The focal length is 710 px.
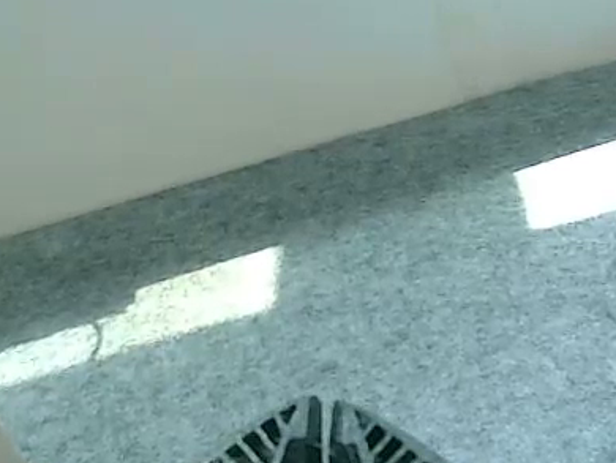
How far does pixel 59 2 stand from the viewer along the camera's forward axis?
406 millimetres

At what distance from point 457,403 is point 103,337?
0.179 metres

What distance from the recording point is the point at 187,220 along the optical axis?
0.434 metres

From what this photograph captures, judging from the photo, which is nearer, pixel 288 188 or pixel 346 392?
pixel 346 392

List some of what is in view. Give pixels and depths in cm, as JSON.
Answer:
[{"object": "pale wall", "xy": [240, 27], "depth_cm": 43.4}]

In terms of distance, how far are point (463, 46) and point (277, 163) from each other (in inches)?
5.71

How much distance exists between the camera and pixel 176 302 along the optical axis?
36.5 centimetres

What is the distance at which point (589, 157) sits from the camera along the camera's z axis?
0.398 metres

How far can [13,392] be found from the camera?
13.11 inches

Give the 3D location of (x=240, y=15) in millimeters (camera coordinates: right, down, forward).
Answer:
(-38, -125, 430)

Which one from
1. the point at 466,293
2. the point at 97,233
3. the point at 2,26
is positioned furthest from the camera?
the point at 97,233

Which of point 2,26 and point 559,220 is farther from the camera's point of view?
point 2,26

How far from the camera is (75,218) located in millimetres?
467

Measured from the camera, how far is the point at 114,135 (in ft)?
1.474

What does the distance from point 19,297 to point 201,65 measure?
0.168 meters

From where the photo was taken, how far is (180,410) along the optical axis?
298 mm

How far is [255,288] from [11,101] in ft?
0.608

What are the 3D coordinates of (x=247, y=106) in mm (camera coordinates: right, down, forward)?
(-38, -78, 459)
